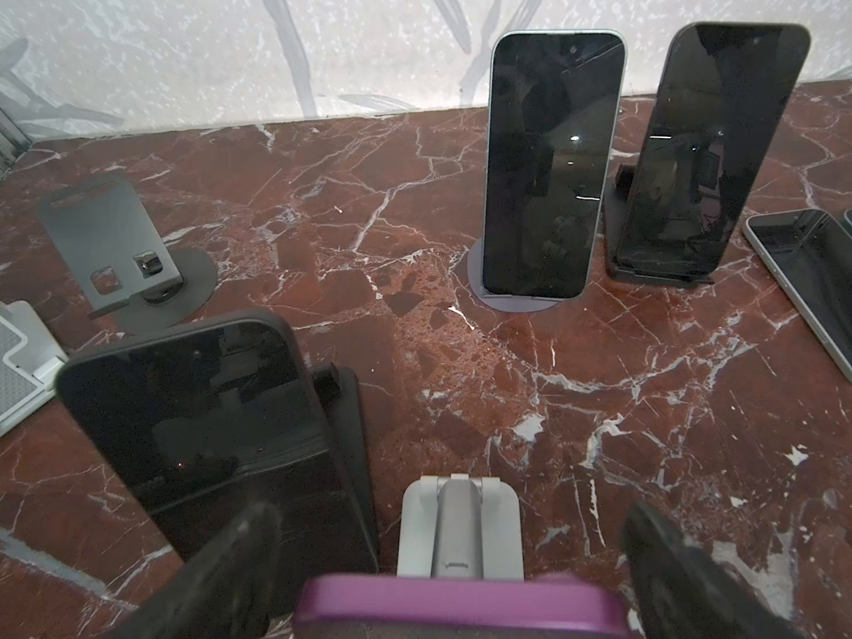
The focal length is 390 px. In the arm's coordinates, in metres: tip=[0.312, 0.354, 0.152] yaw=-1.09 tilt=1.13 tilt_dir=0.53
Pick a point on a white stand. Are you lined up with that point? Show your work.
White stand: at (447, 521)
Going straight down, the gripper lands at: (464, 560)
Gap right in the image: about -0.007 m
Gap up in the image: about 0.016 m
Image right, in the arm's axes = (cos(yaw), sin(yaw)) = (cos(-1.09), sin(-1.09)) = (0.462, -0.887)
Image up, in the arm's axes = (-sin(yaw), cos(yaw)) = (0.887, 0.462)
Move = gap right * image right + gap up * image up = -0.007 * (0.462, -0.887) + 0.016 * (0.887, 0.462) = (0.011, 0.014) m
New position = tip + move = (0.312, 0.354) + (0.011, 0.014) = (0.323, 0.368) m
Length of the move = sqrt(0.011^2 + 0.014^2) = 0.018 m
Lined up (within 0.02 m)? 0.018 < 0.02, so yes
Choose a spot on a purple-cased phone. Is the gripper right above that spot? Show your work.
Purple-cased phone: at (457, 609)
Going straight down, the gripper lands at: (464, 560)
Gap right in the image: about 0.005 m
Gap up in the image: about -0.016 m
Image right, in the arm's axes = (cos(yaw), sin(yaw)) = (cos(-1.09), sin(-1.09)) = (0.462, -0.887)
Image up, in the arm's axes = (-sin(yaw), cos(yaw)) = (0.887, 0.462)
Move = gap right * image right + gap up * image up = 0.005 * (0.462, -0.887) + (-0.016) * (0.887, 0.462) = (-0.012, -0.012) m
New position = tip + move = (0.312, 0.354) + (-0.012, -0.012) = (0.300, 0.342) m
Length of the move = sqrt((-0.012)^2 + (-0.012)^2) = 0.017 m
Lined up (within 0.02 m)? 0.017 < 0.02, so yes
